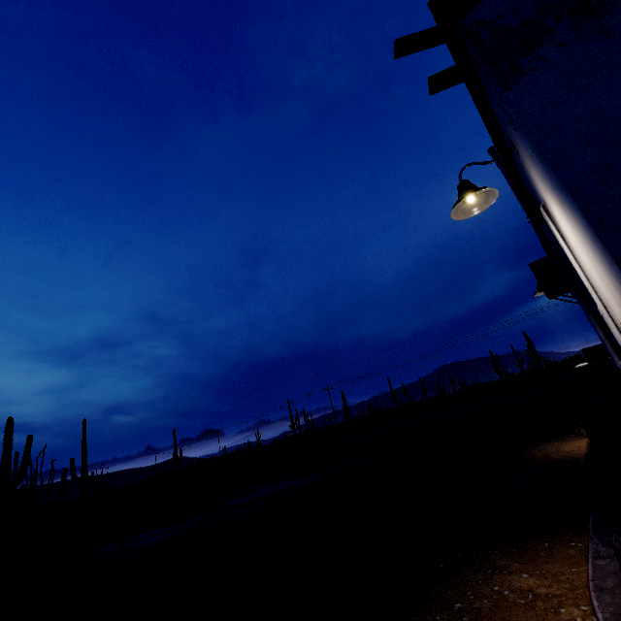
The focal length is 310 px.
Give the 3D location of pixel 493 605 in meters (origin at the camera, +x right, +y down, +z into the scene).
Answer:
(1.56, 2.53, 2.65)

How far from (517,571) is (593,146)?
3698 millimetres

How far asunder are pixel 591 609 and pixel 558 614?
228 millimetres

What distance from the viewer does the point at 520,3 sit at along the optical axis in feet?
6.28

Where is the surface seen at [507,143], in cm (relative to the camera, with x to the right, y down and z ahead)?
(206, -175, 325)

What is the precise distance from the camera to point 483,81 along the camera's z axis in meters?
2.48

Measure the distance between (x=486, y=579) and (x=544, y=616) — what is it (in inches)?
28.1

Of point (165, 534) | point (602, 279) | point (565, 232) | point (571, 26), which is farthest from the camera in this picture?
point (165, 534)

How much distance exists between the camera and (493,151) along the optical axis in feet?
15.3

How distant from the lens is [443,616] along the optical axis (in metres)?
2.67

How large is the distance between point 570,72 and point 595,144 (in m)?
0.46

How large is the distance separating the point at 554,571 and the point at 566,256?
348 centimetres

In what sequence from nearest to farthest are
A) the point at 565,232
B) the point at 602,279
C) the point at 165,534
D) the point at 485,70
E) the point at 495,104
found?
1. the point at 485,70
2. the point at 602,279
3. the point at 495,104
4. the point at 565,232
5. the point at 165,534

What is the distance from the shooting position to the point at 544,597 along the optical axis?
257 centimetres

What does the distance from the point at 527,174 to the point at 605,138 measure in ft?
5.66

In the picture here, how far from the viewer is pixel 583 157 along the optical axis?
1.63m

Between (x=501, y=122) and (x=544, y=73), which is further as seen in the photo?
(x=501, y=122)

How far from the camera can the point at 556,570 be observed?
2.87m

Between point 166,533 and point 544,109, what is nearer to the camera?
point 544,109

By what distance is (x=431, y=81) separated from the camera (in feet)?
9.41

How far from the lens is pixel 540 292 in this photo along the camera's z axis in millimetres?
7766

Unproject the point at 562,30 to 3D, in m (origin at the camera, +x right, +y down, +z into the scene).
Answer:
(1.42, -1.58, 1.75)

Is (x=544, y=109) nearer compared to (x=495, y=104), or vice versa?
(x=544, y=109)
